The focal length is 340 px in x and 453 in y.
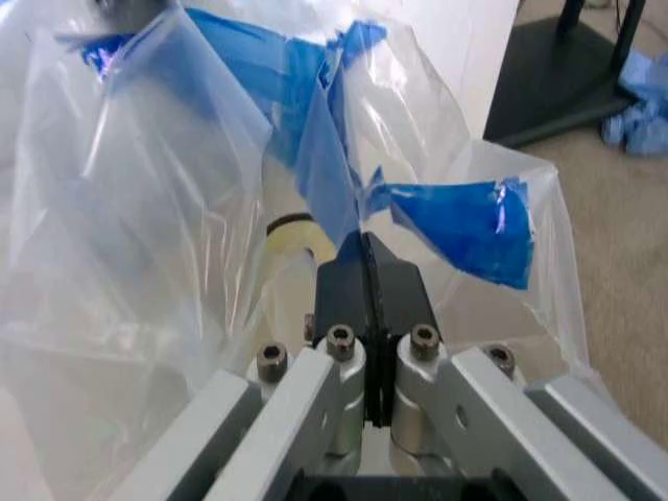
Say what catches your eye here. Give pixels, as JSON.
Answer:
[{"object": "garbage bag", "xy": [157, 209]}]

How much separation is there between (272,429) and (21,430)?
0.321m

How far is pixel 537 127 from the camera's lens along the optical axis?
3.119 ft

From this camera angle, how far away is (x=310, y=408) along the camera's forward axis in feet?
0.228

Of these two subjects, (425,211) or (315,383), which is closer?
(315,383)

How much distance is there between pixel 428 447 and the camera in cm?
9.2

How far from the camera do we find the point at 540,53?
3.818ft

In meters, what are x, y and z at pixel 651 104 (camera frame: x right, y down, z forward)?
(0.912, -0.320, 0.960)

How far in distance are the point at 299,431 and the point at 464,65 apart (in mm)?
509

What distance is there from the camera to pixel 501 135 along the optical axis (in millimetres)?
939

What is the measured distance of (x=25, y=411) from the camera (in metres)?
0.255

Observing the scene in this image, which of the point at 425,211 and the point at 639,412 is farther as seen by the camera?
the point at 639,412

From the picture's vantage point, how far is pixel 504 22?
0.499 meters

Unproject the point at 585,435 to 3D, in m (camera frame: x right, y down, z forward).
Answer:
(0.051, 0.027, 0.068)

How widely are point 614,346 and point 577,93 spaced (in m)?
0.639

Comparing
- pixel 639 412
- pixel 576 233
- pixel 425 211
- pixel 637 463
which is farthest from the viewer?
pixel 576 233

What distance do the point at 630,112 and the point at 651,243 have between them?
349mm

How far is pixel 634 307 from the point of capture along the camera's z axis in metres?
0.723
